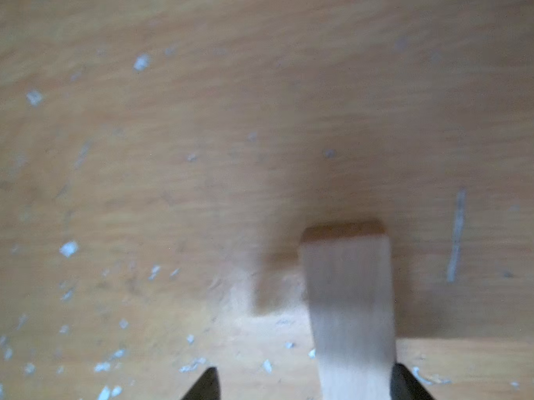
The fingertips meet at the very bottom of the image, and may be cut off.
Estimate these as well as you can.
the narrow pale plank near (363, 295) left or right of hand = right
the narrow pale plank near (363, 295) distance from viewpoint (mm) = 88
